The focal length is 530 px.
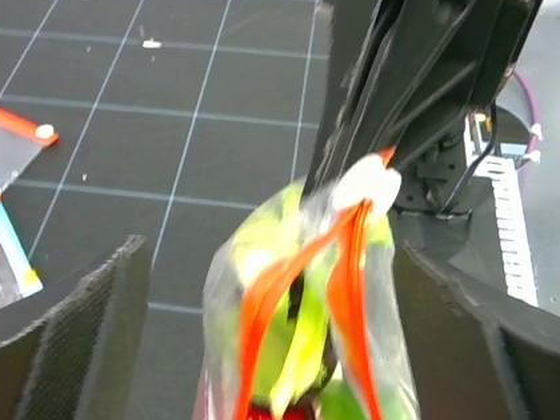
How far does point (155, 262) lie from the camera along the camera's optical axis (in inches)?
17.73

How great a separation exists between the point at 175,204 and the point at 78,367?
0.392m

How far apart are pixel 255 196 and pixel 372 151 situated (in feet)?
1.100

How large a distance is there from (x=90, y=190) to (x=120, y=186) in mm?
28

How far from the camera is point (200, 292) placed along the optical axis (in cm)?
43.5

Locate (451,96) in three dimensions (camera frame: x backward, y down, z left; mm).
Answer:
(-180, -40, -60)

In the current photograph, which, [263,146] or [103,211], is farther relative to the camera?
[263,146]

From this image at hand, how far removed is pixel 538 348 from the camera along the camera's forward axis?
0.233ft

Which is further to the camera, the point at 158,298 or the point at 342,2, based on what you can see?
the point at 158,298

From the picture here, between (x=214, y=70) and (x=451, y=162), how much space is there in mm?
273

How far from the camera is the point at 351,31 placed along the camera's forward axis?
0.143m

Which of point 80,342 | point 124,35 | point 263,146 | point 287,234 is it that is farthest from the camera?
point 124,35

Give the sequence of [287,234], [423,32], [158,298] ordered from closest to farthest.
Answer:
[423,32] < [287,234] < [158,298]

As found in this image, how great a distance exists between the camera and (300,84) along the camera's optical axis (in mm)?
562

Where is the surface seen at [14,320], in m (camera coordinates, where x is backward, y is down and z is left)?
(-0.088, 0.018, 0.044)

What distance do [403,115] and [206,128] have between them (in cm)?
39.2

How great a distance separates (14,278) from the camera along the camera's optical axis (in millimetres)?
439

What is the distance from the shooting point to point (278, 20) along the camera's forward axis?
0.620m

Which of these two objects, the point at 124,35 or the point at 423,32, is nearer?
the point at 423,32

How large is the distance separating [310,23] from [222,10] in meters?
0.110

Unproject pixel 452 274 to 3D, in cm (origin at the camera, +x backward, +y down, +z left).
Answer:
(-11.3, 1.4, -3.7)

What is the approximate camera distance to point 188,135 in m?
0.525

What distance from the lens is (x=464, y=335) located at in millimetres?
94
